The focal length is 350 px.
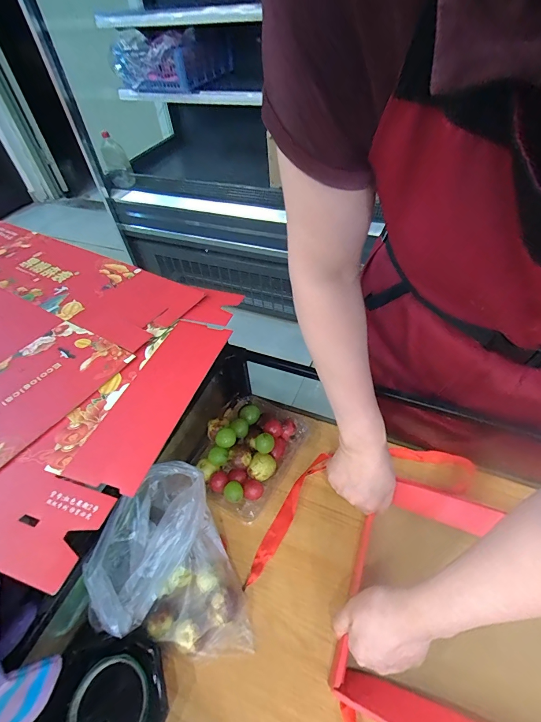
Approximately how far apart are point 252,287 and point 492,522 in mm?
1536

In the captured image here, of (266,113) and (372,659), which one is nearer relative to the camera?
(266,113)

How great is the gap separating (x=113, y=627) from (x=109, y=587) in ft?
0.172

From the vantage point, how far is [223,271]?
1.783m

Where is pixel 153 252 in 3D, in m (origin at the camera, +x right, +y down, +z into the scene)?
(-0.596, -0.551, 1.788)

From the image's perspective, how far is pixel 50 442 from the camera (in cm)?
35.9

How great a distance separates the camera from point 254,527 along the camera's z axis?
51.2cm

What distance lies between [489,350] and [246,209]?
1.500 m

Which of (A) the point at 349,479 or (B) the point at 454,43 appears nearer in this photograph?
(B) the point at 454,43

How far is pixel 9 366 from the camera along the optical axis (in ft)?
1.434

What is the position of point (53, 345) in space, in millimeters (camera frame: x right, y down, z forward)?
(-285, -21, 463)

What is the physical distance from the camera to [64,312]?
512 mm

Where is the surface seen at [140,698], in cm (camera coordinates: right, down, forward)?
(-14.2, 36.9, 38.5)

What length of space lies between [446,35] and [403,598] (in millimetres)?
418

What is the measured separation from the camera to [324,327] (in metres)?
0.383

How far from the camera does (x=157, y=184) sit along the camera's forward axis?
170.3cm

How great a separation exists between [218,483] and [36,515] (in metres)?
0.248

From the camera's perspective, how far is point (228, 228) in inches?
59.48

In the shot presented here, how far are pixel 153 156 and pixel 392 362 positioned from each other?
1.974 m

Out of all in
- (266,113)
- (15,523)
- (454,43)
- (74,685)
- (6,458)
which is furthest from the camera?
(74,685)

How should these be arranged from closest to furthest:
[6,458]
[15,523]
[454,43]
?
[454,43]
[15,523]
[6,458]

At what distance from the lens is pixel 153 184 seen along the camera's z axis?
169.5cm
